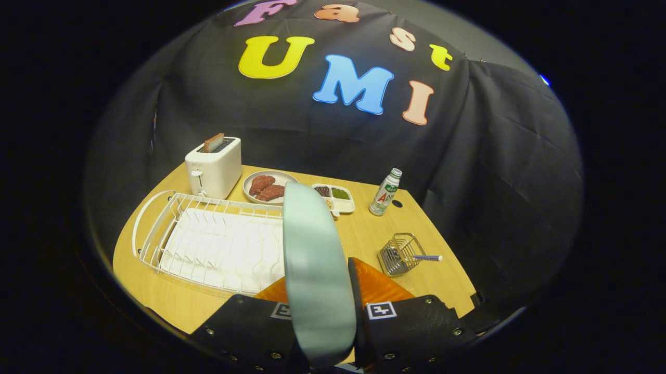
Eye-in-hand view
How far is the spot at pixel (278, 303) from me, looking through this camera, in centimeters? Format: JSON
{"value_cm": 6.6}
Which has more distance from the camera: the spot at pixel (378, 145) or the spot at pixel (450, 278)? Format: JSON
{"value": "spot at pixel (378, 145)"}
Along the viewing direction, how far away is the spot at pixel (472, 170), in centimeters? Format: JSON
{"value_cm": 77.1}
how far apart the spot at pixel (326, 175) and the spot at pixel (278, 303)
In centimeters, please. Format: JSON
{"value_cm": 85.3}
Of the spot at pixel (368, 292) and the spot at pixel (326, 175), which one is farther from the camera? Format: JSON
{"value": "spot at pixel (326, 175)"}
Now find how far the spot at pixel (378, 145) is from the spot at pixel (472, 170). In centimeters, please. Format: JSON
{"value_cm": 61.0}
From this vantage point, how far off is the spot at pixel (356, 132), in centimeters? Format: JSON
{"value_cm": 79.7}
